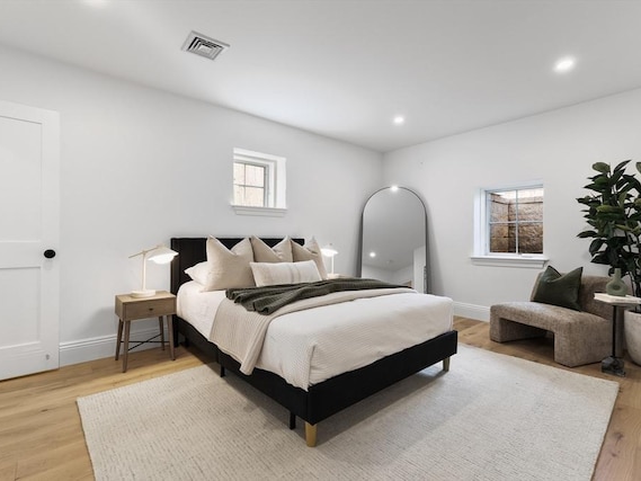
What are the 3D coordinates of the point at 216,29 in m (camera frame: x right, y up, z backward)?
(-0.74, 1.50, -2.27)

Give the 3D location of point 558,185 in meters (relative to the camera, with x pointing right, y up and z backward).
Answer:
(2.69, 0.63, -3.66)

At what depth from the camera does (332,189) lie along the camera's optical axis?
4.78 m

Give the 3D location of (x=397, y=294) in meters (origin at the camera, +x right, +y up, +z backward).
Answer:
(0.66, -0.46, -2.76)

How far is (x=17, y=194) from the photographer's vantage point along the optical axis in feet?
8.15

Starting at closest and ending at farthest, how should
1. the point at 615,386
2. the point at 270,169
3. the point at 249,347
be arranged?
the point at 249,347 < the point at 615,386 < the point at 270,169

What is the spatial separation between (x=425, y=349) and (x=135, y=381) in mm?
2201

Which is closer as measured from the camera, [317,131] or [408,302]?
[408,302]

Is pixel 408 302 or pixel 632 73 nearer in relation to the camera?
pixel 408 302

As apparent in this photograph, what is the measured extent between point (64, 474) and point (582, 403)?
3030mm

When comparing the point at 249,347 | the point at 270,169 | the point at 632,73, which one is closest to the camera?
the point at 249,347

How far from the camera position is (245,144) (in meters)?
3.82

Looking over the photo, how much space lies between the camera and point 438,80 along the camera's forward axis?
3.01 m

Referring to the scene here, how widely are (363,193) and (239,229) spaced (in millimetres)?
2281

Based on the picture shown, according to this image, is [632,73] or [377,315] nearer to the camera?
[377,315]

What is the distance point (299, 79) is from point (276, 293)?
1969 mm

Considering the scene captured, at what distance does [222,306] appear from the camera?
7.90 feet

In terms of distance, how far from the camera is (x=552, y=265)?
12.1 feet

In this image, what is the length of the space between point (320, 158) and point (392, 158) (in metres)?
1.44

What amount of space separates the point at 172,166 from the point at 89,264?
3.93 feet

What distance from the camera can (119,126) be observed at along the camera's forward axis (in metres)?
2.97

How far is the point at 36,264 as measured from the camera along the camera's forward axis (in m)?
2.56

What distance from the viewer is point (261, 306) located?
206 cm
